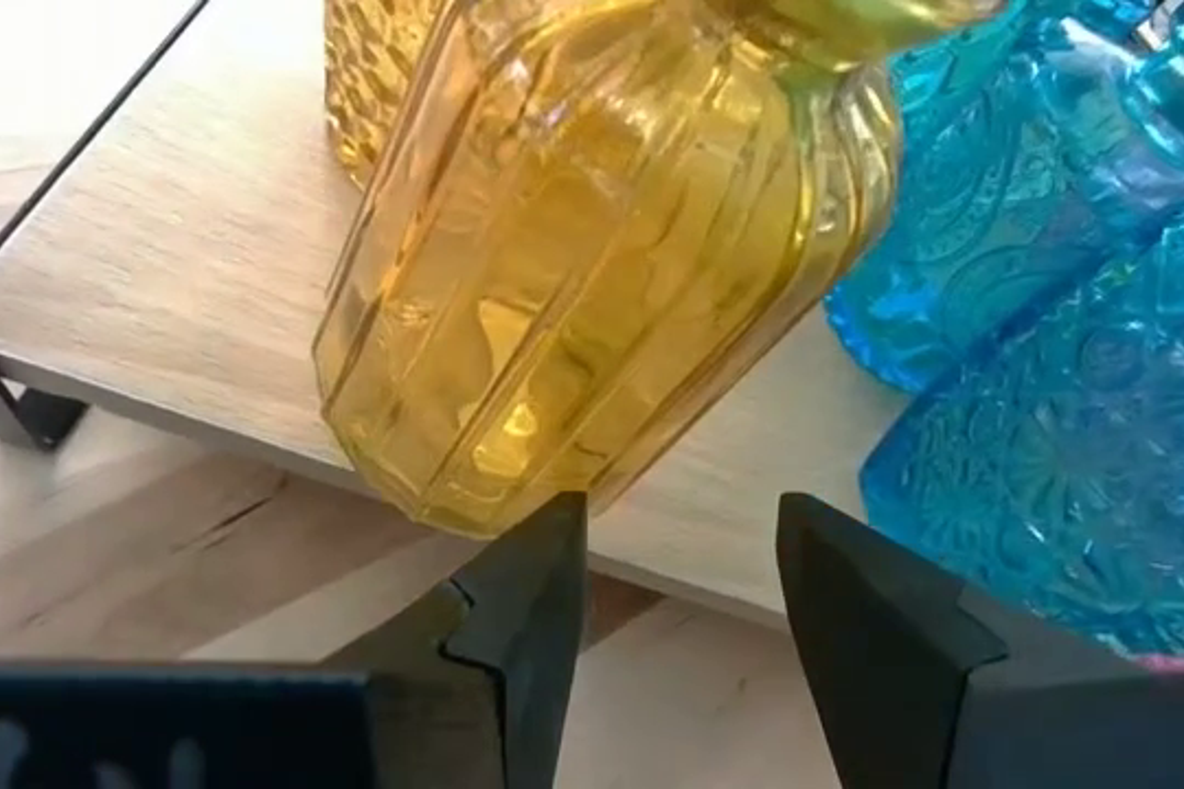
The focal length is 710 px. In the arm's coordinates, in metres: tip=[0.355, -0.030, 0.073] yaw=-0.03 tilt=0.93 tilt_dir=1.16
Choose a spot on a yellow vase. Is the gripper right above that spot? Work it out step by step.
Yellow vase: at (630, 193)
Spot straight below the gripper: (590, 580)
Gap right in the image ≈ -0.031 m (measured parallel to the ground, though from here the point appears right of the landing spot)
Gap up in the image ≈ 0.020 m
Image right, in the arm's axes = (cos(yaw), sin(yaw)) = (cos(-0.03), sin(-0.03)) = (1.000, -0.030)
Image up, in the arm's axes = (-sin(yaw), cos(yaw)) = (0.030, 1.000)
Move = gap right × image right + gap up × image up = -0.031 × (1.000, -0.030) + 0.020 × (0.030, 1.000) = (-0.030, 0.021) m
Target = tip + move = (0.355, -0.030) + (-0.030, 0.021) = (0.325, -0.009) m
Distance to move = √((-0.030)² + 0.021²) = 0.037 m
Lined up (within 0.02 m)? 0.037 ≥ 0.02, so no
